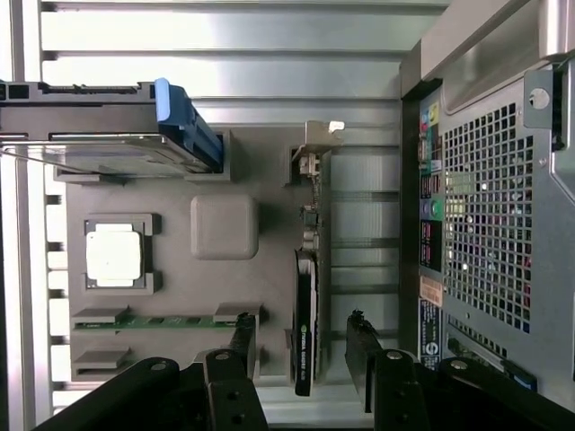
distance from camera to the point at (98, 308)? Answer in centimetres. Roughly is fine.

29 cm from the camera.

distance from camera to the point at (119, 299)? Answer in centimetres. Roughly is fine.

29 cm from the camera.

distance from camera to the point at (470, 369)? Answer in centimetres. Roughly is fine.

10 cm from the camera.

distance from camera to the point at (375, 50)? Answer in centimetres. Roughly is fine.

30 cm from the camera.

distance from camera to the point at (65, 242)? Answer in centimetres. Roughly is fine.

30 cm from the camera.

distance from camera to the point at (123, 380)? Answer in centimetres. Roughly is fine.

9 cm from the camera.

